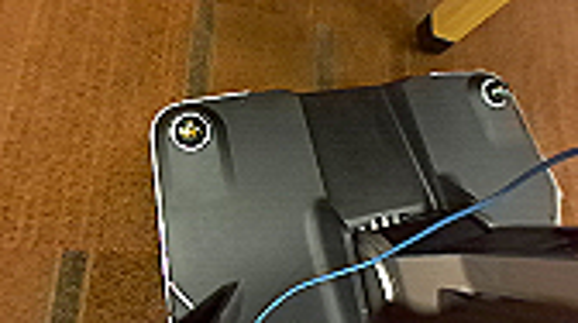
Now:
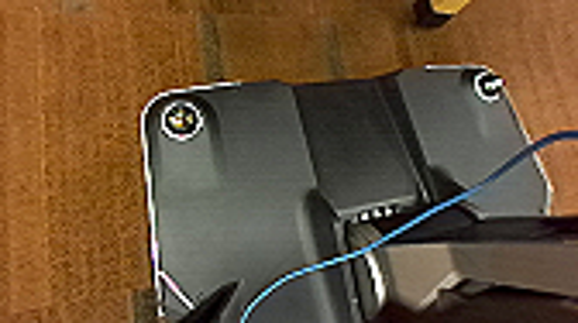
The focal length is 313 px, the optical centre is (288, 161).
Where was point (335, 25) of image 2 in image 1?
[332, 32]
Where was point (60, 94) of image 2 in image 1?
[46, 47]
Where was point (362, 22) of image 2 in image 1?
[361, 35]
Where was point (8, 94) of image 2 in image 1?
out of view
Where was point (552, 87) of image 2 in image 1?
[553, 136]
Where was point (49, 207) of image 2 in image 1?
[7, 151]
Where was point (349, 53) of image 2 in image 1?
[341, 61]
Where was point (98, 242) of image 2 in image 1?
[44, 193]
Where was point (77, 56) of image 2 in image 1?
[71, 16]
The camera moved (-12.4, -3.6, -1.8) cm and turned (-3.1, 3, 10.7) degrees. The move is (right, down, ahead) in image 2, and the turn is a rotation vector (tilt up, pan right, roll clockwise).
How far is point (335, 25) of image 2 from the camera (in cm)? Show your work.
In image 1: (332, 32)
Lens distortion: small
With the camera's turn undone = (332, 32) rotated by (3.1, -3, -10.7) degrees = (290, 8)
Shift in x = 290 - 335 = -45 px
Pixels from centre = 290 - 288 = 2 px
Depth = (focal length × move right - pixels from centre × move ahead) / shift = (313 × (-12.4) - 2 × (-1.8)) / (-45) = (-3881.2 - (-3.6)) / (-45) = -3877.6 / (-45) = 86.2 cm
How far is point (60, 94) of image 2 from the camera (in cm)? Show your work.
In image 1: (46, 47)
Lens distortion: small
With the camera's turn undone = (46, 47) rotated by (3.1, -3, -10.7) degrees = (-6, 74)
Shift in x = -6 - 60 = -66 px
Pixels from centre = -6 - 288 = -294 px
Depth = (focal length × move right - pixels from centre × move ahead) / shift = (313 × (-12.4) - (-294) × (-1.8)) / (-66) = (-3881.2 - 529.2) / (-66) = -4410.4 / (-66) = 66.8 cm
